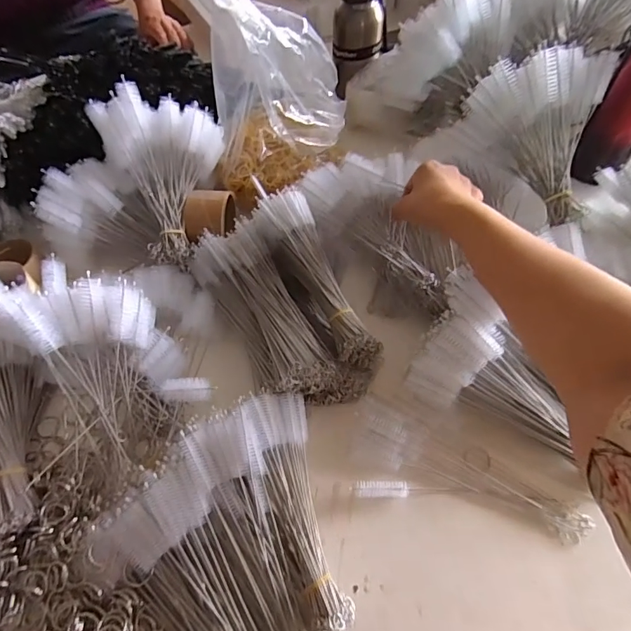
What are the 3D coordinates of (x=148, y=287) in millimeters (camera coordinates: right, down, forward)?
(-197, -33, 489)

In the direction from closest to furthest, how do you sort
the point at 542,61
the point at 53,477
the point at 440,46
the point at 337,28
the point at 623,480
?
the point at 623,480
the point at 53,477
the point at 542,61
the point at 440,46
the point at 337,28

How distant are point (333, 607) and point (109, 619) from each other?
18.7 centimetres

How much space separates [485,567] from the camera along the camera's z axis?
1.267ft

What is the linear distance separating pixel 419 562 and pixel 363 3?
2.370ft

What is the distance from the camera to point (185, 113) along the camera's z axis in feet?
1.738

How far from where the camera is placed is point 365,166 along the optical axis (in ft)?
1.720

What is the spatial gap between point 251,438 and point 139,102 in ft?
1.336

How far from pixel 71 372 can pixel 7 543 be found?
0.162 metres

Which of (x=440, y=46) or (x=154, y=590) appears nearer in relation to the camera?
(x=154, y=590)

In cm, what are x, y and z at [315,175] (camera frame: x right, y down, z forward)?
(-0.2, -16.8, 52.9)

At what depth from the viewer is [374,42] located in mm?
691

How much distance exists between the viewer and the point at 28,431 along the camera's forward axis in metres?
0.429

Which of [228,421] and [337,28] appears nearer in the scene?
[228,421]

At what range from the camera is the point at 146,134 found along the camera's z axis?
50.5 centimetres

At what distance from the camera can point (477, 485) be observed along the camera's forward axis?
0.421 metres

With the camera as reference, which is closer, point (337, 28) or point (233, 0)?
point (233, 0)

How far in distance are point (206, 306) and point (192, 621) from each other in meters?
0.304

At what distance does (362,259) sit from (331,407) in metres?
0.200

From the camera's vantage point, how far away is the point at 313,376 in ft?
1.409

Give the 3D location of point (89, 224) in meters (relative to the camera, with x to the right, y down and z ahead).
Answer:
(-0.283, -0.113, 0.517)

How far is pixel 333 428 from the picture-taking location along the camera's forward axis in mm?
442

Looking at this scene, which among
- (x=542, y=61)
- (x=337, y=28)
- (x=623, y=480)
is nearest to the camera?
(x=623, y=480)
